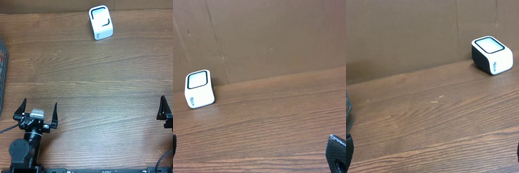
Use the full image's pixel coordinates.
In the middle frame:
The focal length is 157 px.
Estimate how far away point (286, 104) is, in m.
0.45
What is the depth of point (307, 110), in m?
0.41
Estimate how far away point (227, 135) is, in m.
0.38
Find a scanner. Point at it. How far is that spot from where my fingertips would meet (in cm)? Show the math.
Where the fingertips would meet: at (249, 143), depth: about 9.5 cm
Scanner: at (199, 89), depth: about 51.7 cm
Ahead = object depth - fingertip depth = 51.7 - 9.5 = 42.2 cm
Right of the fingertips: about -16.8 cm
Down from the fingertips: about -2.4 cm
Total distance = sqrt(ahead^2 + right^2 + down^2) = sqrt(42.2^2 + (-16.8)^2 + (-2.4)^2) = 45.5 cm
